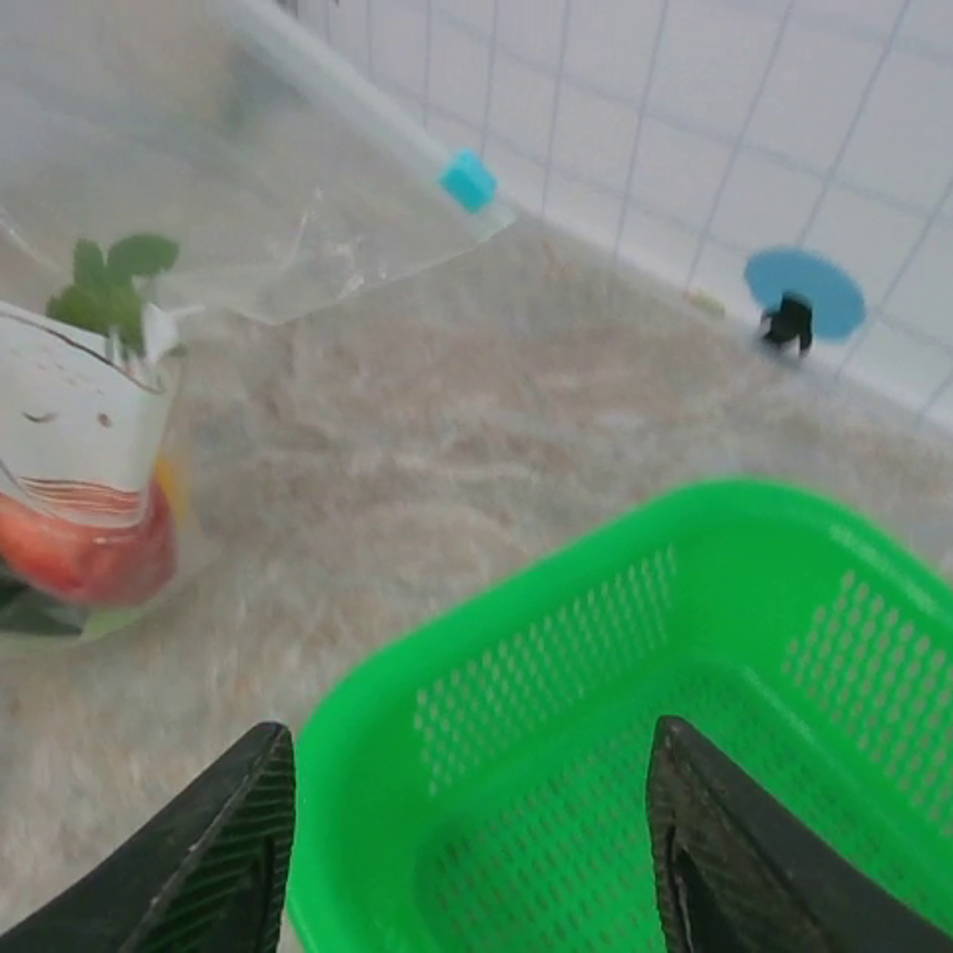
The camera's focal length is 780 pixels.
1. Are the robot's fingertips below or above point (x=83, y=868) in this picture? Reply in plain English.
In the picture, the robot's fingertips are above point (x=83, y=868).
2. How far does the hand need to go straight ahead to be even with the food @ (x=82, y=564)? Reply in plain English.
161 millimetres.
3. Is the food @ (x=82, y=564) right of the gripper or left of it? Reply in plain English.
Going by the photo, left.
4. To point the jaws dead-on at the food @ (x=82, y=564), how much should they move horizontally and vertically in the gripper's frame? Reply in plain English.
Move the gripper 136 millimetres to the left and 75 millimetres down.
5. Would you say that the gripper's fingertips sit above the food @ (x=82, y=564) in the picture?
No.
